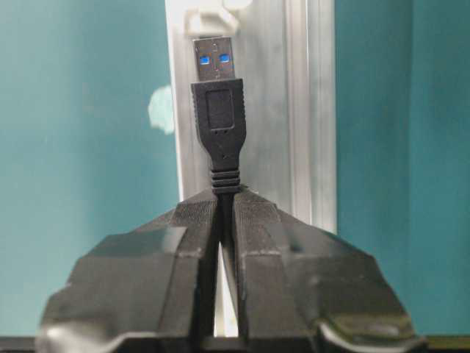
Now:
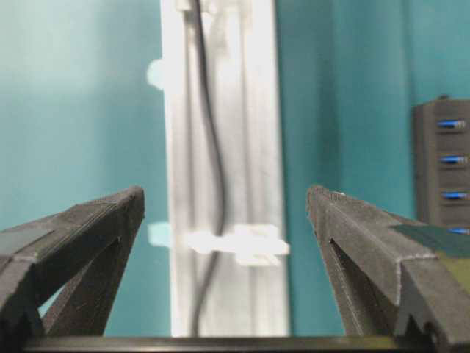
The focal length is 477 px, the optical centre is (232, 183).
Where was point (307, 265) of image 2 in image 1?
out of view
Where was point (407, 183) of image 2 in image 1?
out of view
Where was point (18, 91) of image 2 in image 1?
out of view
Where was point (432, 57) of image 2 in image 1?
out of view
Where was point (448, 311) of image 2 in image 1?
on the gripper
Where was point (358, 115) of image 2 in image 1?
[438, 167]
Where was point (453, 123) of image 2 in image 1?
out of view
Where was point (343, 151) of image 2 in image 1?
[414, 217]
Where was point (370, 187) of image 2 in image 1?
[445, 260]
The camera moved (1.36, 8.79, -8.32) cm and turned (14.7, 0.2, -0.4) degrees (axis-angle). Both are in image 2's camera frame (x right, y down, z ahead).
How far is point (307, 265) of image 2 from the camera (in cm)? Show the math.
Match in image 1: out of view, so can't triangulate
Depth ≈ 27.8 cm
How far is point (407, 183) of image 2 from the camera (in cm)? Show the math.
Match in image 1: out of view, so can't triangulate
Depth ≈ 28.9 cm
